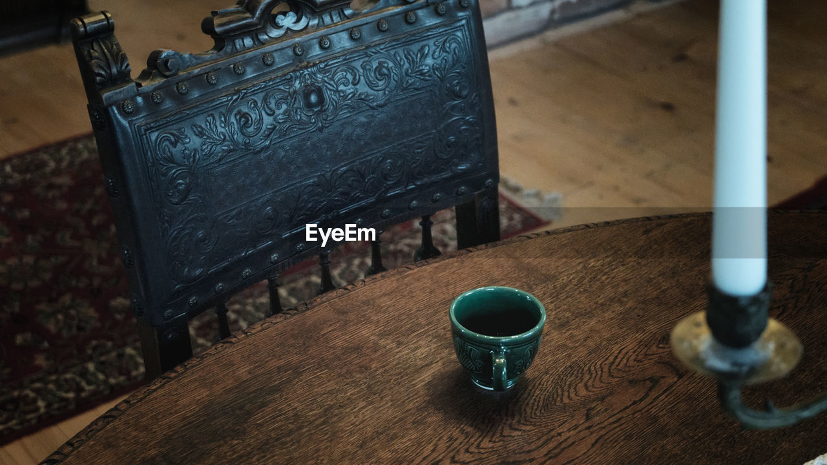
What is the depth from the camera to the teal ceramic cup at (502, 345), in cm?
74.4
